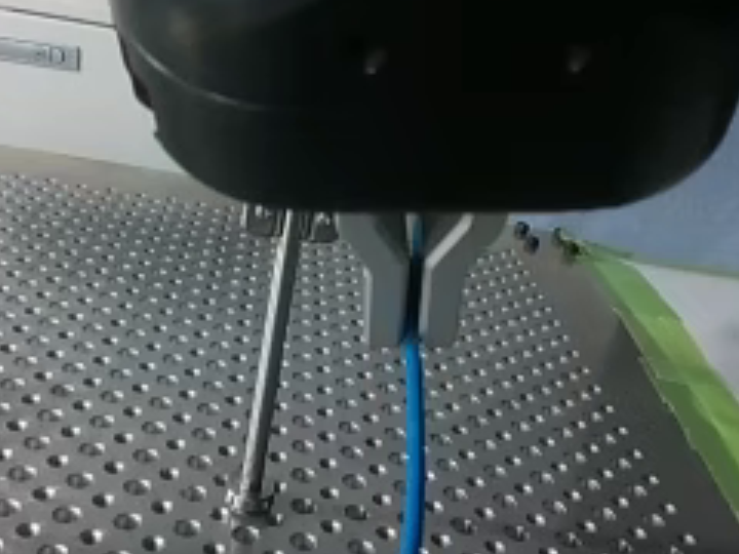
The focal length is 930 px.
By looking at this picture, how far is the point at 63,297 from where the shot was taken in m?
0.466

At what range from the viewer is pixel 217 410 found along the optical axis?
39.6 centimetres

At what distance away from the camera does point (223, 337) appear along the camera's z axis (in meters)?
0.458

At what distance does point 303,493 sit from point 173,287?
18.8cm

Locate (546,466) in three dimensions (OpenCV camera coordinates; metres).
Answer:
(0.076, 0.082, 0.404)

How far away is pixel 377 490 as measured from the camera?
1.185ft

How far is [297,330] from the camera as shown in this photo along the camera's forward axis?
0.483m

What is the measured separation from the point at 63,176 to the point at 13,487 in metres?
0.362

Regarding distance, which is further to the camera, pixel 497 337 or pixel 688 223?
pixel 688 223

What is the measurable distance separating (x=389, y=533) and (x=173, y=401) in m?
0.113

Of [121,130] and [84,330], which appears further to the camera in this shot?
[121,130]

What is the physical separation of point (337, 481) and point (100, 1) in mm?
921

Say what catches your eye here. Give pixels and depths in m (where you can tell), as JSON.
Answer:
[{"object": "blue cable", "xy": [414, 497]}, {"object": "post", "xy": [269, 358], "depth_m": 0.315}]

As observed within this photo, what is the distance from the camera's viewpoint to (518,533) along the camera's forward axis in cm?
35.7

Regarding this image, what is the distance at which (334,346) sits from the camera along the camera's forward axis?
0.472 m

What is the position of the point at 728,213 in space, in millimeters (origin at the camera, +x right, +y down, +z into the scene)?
(346, -61, 919)

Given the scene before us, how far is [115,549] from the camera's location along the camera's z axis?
11.86 inches

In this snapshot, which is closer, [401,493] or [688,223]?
[401,493]
